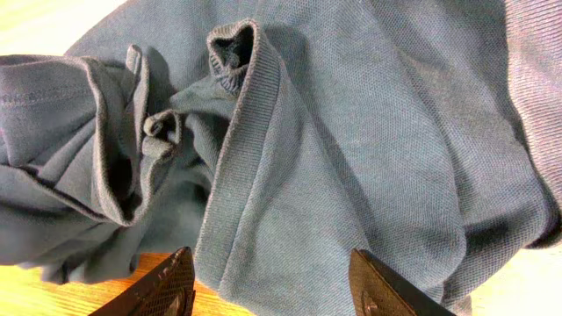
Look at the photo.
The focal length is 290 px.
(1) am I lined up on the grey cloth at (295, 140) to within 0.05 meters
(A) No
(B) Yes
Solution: B
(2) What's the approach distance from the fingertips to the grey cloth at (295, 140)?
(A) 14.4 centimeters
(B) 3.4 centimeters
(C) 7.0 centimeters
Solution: C
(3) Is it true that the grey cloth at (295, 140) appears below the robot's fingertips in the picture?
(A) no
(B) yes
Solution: A
